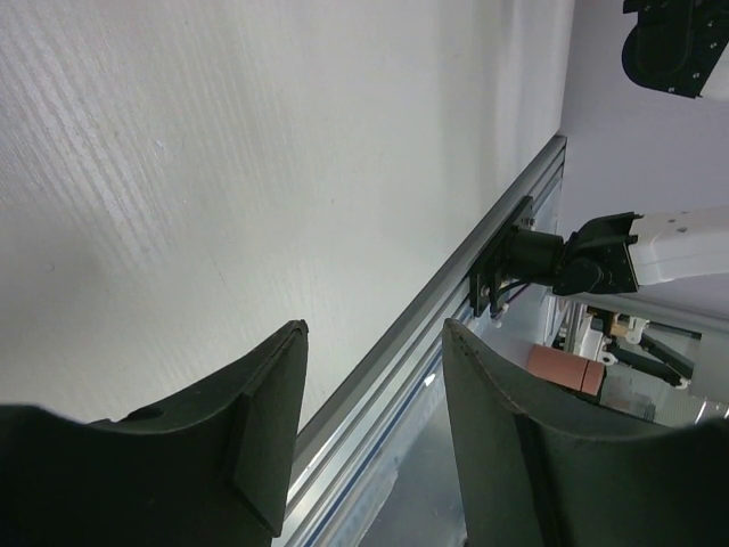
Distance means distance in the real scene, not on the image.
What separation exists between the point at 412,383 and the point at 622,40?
0.58 metres

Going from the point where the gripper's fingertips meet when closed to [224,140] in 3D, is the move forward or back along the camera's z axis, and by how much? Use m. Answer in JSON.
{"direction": "forward", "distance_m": 0.030}

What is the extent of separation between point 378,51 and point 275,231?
124mm

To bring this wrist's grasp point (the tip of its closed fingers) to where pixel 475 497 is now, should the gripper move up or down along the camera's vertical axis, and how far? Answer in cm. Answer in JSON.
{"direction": "down", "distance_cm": 3.1}

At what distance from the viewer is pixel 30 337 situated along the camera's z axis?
13.6 centimetres

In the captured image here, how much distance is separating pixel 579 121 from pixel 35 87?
0.76 meters

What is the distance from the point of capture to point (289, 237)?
226mm

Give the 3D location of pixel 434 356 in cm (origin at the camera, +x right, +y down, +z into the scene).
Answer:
(6.4, 8.1, 44.1)

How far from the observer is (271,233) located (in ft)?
0.71

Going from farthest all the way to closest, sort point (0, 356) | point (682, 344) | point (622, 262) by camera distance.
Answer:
point (682, 344) > point (622, 262) > point (0, 356)

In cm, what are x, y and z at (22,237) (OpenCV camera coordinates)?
(-10.2, -1.1, 12.8)

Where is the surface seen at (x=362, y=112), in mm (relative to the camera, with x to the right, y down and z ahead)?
(-4, -93, 254)

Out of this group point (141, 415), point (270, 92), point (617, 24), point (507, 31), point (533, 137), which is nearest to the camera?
point (141, 415)

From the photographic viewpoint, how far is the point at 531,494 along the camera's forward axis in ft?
0.21

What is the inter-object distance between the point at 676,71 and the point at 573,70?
1.279 feet

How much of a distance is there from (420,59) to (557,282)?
0.31m

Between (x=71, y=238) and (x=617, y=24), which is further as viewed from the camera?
(x=617, y=24)

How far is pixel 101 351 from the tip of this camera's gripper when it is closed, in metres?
0.10

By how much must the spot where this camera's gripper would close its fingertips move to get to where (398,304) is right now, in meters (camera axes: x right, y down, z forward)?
(0.021, 0.005, 0.204)

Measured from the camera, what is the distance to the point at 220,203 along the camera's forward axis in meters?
0.18

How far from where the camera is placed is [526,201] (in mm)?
583

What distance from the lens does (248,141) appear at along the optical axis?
0.19 metres

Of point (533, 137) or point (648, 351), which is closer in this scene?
point (533, 137)

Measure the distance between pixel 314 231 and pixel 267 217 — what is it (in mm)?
38

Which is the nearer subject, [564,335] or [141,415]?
[141,415]

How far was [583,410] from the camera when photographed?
2.96 inches

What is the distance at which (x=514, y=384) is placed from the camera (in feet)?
0.29
